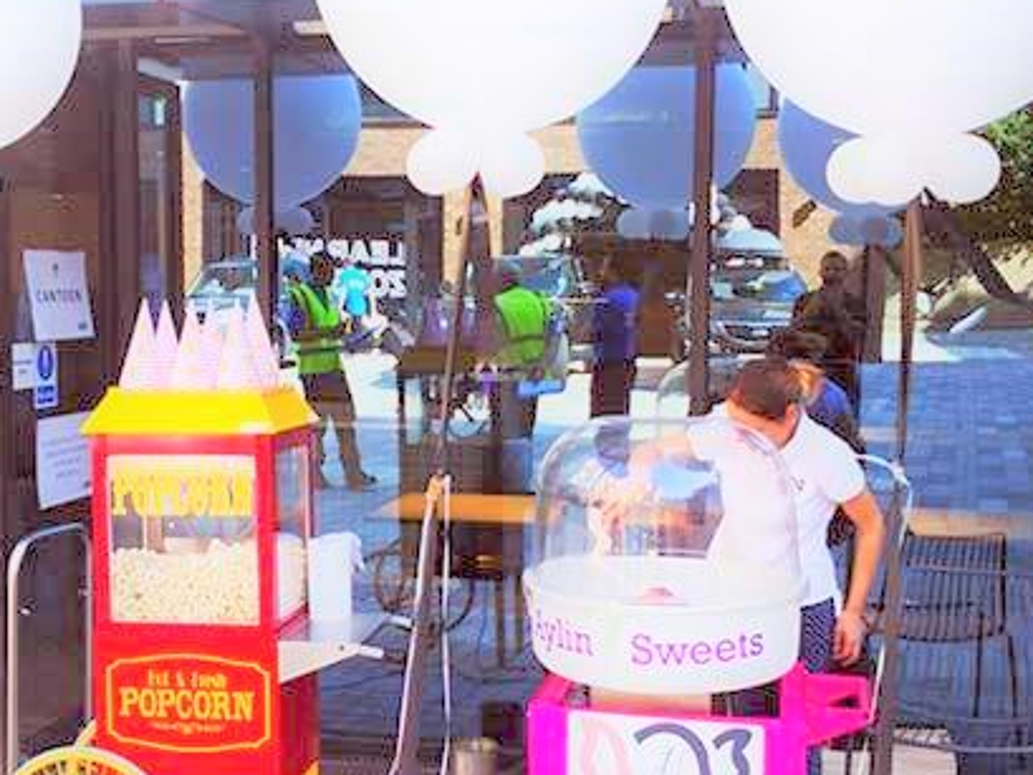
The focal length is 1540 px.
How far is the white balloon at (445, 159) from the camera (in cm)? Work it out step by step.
Endpoints: (404, 171), (477, 171)
True size ≈ 16.8 cm
Apparent size = 477 - 404 = 73 px
Depth = focal length * true size / apparent size = 1540 * 16.8 / 73 = 354.4 cm
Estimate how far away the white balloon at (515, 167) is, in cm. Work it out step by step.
Endpoints: (510, 134), (510, 200)
True size ≈ 15.4 cm
Apparent size = 200 - 134 = 66 px
Depth = focal length * true size / apparent size = 1540 * 15.4 / 66 = 359.3 cm
